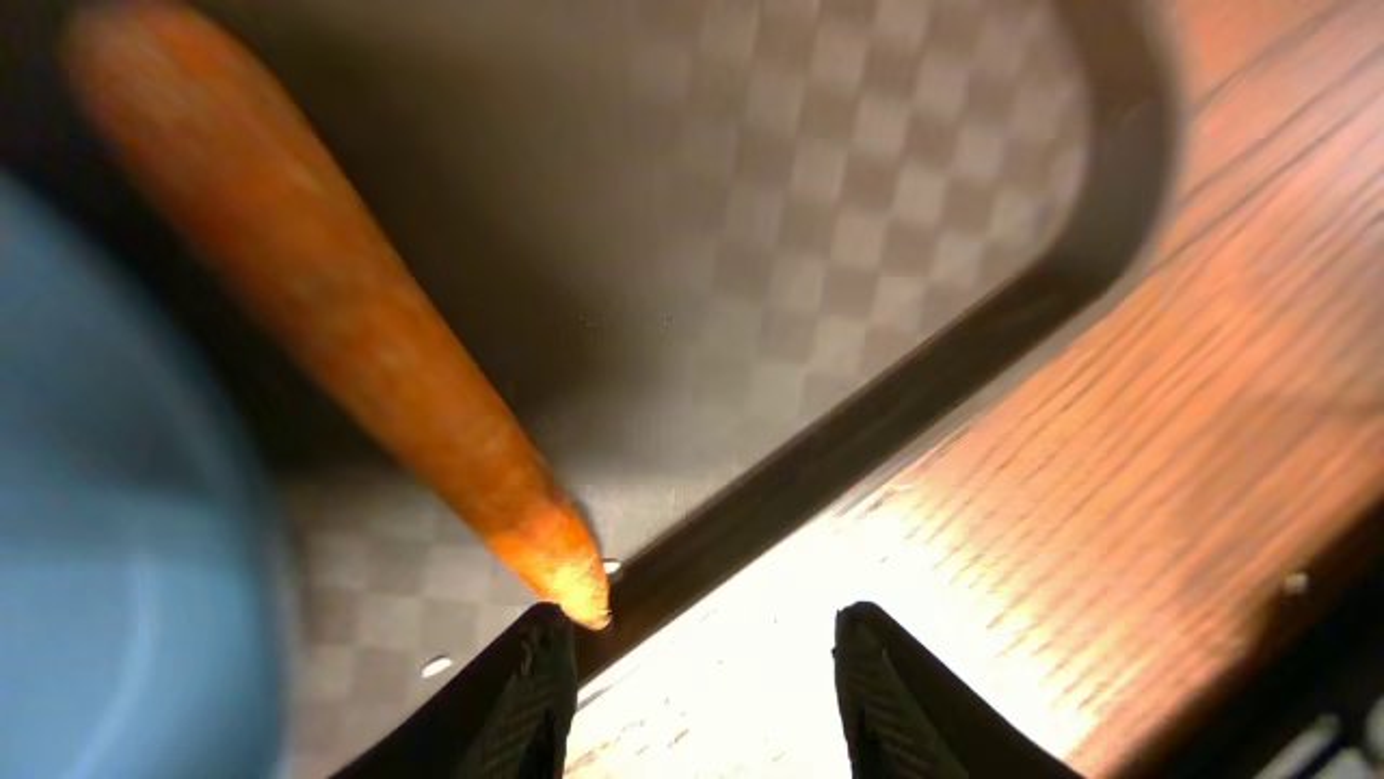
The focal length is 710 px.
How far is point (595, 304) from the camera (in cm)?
14.8
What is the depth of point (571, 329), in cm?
14.8
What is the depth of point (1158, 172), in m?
0.16
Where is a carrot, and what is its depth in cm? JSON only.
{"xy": [200, 120], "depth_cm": 10.8}
